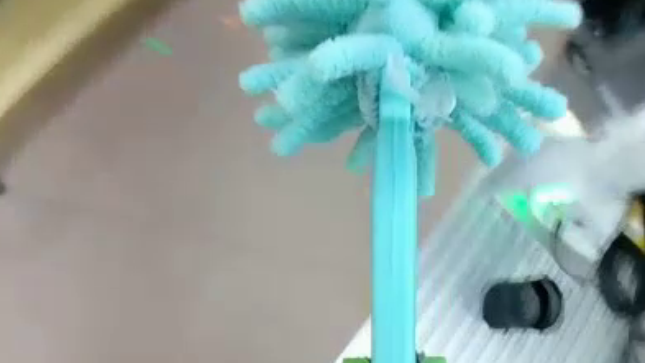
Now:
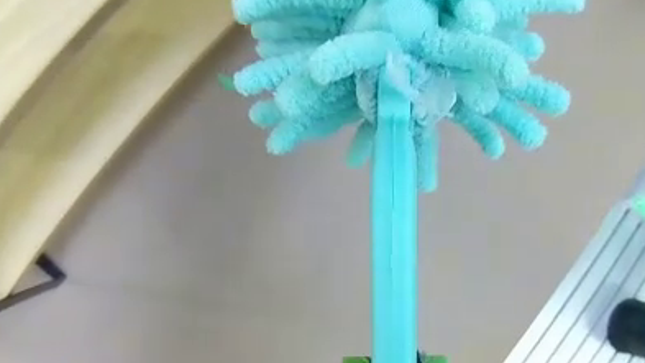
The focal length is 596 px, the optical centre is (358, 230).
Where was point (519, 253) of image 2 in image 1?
hidden
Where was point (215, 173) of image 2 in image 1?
[137, 115]
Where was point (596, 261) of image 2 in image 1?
[466, 243]
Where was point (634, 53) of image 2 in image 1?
hidden
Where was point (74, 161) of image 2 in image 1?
[43, 48]
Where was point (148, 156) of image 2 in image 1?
[82, 98]
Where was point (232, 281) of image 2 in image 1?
[144, 206]
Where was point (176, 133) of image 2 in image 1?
[107, 82]
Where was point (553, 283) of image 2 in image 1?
[423, 232]
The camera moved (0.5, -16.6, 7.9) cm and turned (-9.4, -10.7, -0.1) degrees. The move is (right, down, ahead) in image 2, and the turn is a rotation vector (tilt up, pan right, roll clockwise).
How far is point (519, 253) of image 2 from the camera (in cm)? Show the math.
Match in image 1: hidden, so can't triangulate
Depth by eye ≈ 58.0 cm
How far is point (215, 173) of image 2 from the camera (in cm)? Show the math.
Match in image 1: (137, 115)
Lens distortion: too large to triangulate
Depth by eye ≈ 50.8 cm
